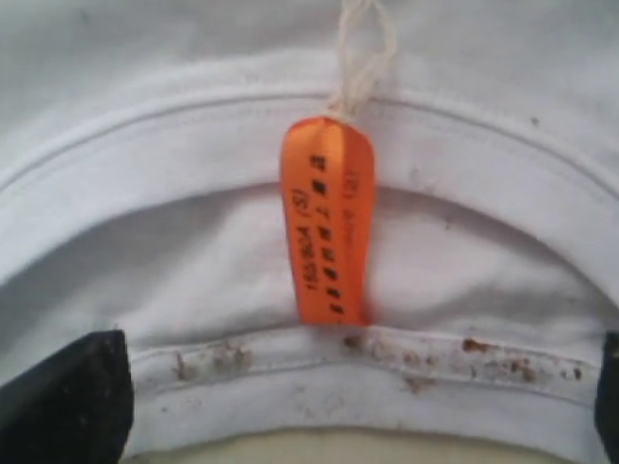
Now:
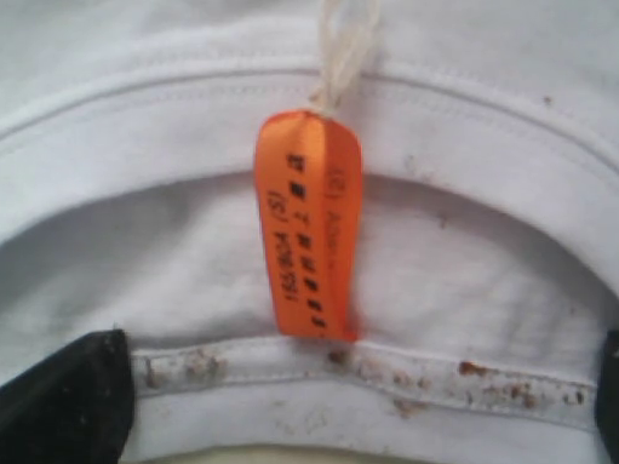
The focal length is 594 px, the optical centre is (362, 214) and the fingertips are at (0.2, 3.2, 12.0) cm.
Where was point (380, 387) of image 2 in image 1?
[392, 367]
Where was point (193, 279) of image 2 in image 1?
[220, 280]
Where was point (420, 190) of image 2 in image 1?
[424, 199]
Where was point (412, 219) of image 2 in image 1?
[418, 223]
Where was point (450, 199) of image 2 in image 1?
[449, 206]
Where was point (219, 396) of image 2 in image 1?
[245, 385]
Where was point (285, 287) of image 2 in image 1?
[306, 277]
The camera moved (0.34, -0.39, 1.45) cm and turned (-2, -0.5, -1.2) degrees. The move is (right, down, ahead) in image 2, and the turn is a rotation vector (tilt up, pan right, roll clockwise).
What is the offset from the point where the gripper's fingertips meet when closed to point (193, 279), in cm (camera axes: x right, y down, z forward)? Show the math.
Match in image 1: (220, 280)
Lens distortion: small
Corrected for the turn = (220, 280) rotated by (2, 0.5, 1.2) degrees = (225, 256)
Disparity in x = 225 - 193 = 32 px
Pixels from centre = 225 - 362 = -137 px
Depth = (focal length * move right - pixels from centre * move ahead) / disparity = (594 * 0.34 - (-137) * 1.45) / 32 = (201.96 - (-198.65)) / 32 = 400.61 / 32 = 12.5 cm
Right of the camera = (x - centre x) * depth / focal length = (193 - 362) * 12.5 / 594 = -3.6 cm
Down from the camera = (y - centre y) * depth / focal length = (279 - 214) * 12.5 / 594 = 1.4 cm
From the fingertips = (right, down, depth) - fingertips = (-3.6, 1.4, 12.5) - (0.2, 3.2, 12.0) = (-3.8, -1.8, 0.5) cm
Between the fingers? maybe
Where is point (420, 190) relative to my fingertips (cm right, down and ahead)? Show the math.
Match in image 1: (424, 199)
Lens distortion: small
Corrected for the turn = (424, 199) rotated by (2, 0.5, 1.2) degrees = (430, 180)
Disparity in x = 430 - 420 = 10 px
Pixels from centre = 430 - 362 = 68 px
Depth = (focal length * move right - pixels from centre * move ahead) / disparity = (594 * 0.34 - 68 * 1.45) / 10 = (201.96 - 98.6) / 10 = 103.36 / 10 = 10.3 cm
Right of the camera = (x - centre x) * depth / focal length = (420 - 362) * 10.3 / 594 = 1.0 cm
Down from the camera = (y - centre y) * depth / focal length = (190 - 214) * 10.3 / 594 = -0.4 cm
From the fingertips = (right, down, depth) - fingertips = (1.0, -0.4, 10.3) - (0.2, 3.2, 12.0) = (0.8, -3.6, -1.7) cm
Between the fingers? no
